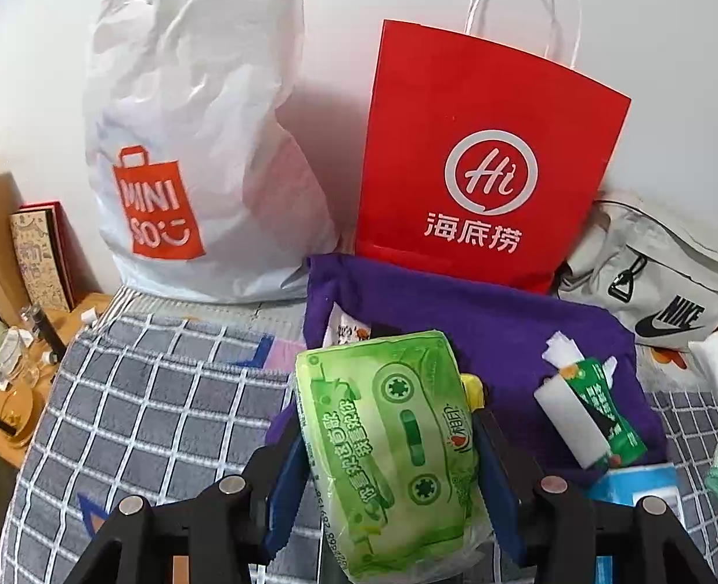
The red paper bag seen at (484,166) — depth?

287 mm.

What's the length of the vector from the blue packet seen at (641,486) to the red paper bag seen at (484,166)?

298 mm.

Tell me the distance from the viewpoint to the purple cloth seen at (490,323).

364 mm.

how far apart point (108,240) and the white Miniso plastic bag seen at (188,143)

167 mm.

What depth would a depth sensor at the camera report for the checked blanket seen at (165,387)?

273 mm.

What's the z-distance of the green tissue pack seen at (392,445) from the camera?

93 mm.

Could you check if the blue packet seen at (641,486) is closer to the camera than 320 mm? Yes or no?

Yes.

